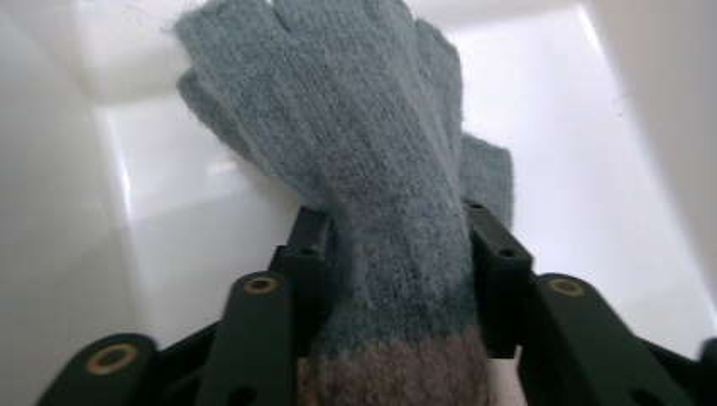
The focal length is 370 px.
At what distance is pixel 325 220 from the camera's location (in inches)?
3.44

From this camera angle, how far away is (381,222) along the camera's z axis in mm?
82

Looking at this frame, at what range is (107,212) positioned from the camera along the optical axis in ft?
0.432

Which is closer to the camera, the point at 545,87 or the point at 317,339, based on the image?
the point at 317,339

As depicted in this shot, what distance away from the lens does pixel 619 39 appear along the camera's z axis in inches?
6.51

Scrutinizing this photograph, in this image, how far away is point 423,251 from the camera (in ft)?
0.258

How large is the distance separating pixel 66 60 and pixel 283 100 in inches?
4.20

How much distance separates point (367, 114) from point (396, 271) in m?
0.035

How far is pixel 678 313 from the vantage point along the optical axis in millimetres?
147

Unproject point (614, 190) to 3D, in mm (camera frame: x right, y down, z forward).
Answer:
(107, -5, 153)

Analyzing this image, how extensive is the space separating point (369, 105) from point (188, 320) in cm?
10.2

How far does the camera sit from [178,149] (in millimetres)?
140

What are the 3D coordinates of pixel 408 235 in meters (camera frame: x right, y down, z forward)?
(0.011, 0.007, 0.080)

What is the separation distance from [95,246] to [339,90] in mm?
107

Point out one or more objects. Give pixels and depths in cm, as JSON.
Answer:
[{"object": "grey knit glove", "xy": [354, 110], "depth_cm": 8.1}]

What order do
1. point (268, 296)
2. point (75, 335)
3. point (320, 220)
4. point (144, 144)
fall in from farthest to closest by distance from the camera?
point (144, 144), point (75, 335), point (320, 220), point (268, 296)

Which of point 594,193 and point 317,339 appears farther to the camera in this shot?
point 594,193

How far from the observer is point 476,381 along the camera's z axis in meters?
0.074
